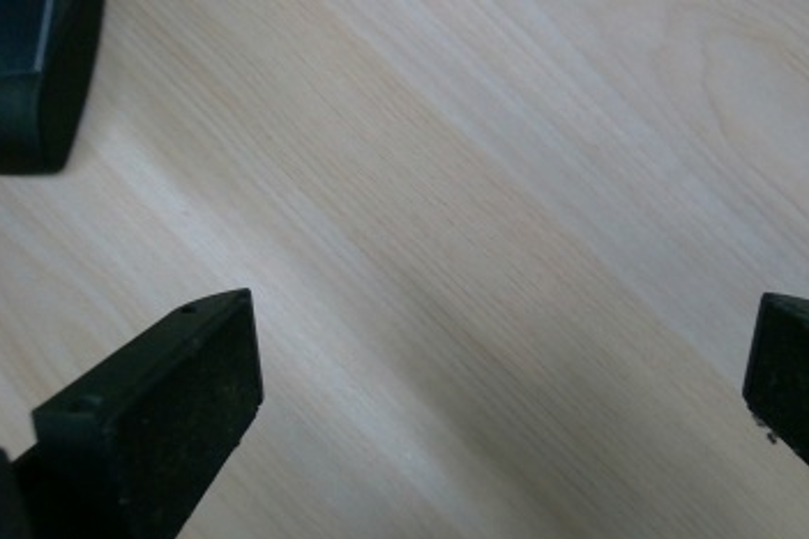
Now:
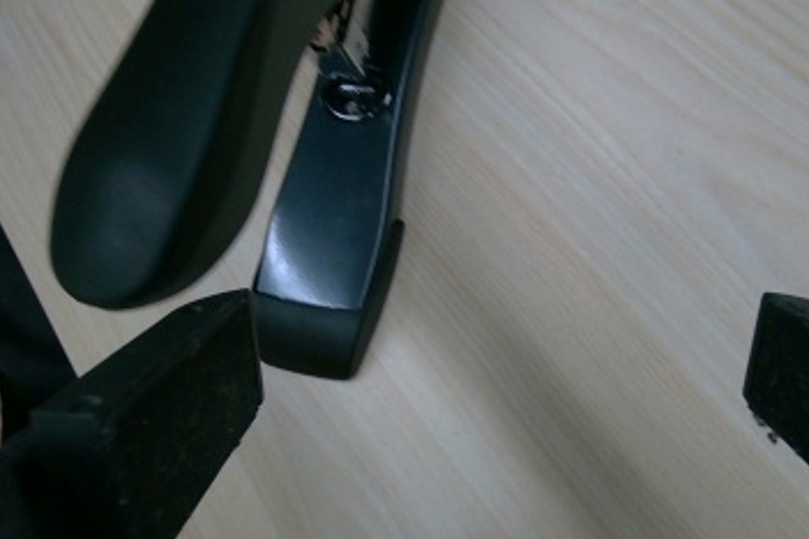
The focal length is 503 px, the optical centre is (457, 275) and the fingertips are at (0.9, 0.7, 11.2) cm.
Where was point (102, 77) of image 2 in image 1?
out of view
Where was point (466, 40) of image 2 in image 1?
out of view
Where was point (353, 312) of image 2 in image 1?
[27, 76]
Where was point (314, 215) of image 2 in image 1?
out of view
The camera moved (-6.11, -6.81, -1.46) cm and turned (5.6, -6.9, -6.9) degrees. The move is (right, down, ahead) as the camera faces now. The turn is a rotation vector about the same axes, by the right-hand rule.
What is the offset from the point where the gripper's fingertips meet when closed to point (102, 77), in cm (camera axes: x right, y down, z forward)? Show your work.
Same point in image 1: out of view, so can't triangulate
Depth ≈ 24.0 cm
Right of the camera ≈ -17.2 cm
Down from the camera ≈ -9.6 cm
Offset = (right, down, depth) - fingertips = (-17.2, -9.6, 24.0) - (0.9, 0.7, 11.2) = (-18.1, -10.3, 12.8) cm
Would closing now pinch that exact spot? no
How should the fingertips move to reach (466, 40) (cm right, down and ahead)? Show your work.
Same point in image 1: out of view, so can't triangulate
Depth ≈ 20.7 cm
Right of the camera = (x - centre x) · depth / focal length = (466 - 457) · 20.7 / 503 = 0.4 cm
Down from the camera = (y - centre y) · depth / focal length = (40 - 275) · 20.7 / 503 = -9.7 cm
Offset = (right, down, depth) - fingertips = (0.4, -9.7, 20.7) - (0.9, 0.7, 11.2) = (-0.5, -10.4, 9.5) cm
Would closing now pinch that exact spot? no
